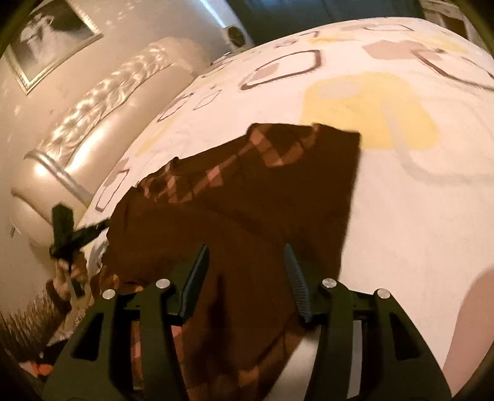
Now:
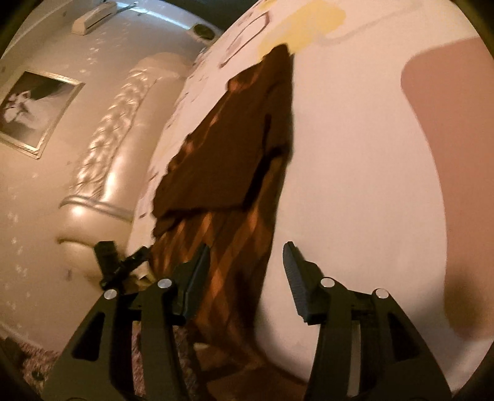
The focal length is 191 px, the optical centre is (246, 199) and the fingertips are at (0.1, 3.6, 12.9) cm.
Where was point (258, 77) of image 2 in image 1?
[301, 157]
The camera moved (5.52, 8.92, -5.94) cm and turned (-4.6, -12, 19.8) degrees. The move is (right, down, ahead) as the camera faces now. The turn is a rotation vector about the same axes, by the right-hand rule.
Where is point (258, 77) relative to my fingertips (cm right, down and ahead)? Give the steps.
Same point in image 1: (301, 157)
Lens distortion: large, but it has little effect on this depth
Without the rotation = (301, 157) rotated by (4.6, 12, -19.8) degrees = (326, 111)
Shift in x = 326 - 258 = 68 px
Pixels from centre = 326 - 246 = 80 px
Depth = (focal length · move right - pixels from centre · move ahead) / shift = (191 · 5.52 - 80 · (-5.94)) / 68 = (1054.32 - (-475.2)) / 68 = 1529.52 / 68 = 22.5 cm
Right of the camera ≈ 1.6 cm
Down from the camera ≈ -16.9 cm
From the fingertips = (right, down, depth) - fingertips = (1.6, -16.9, 22.5) - (0.1, 3.6, 12.9) = (1.5, -20.5, 9.6) cm
Between the fingers? no
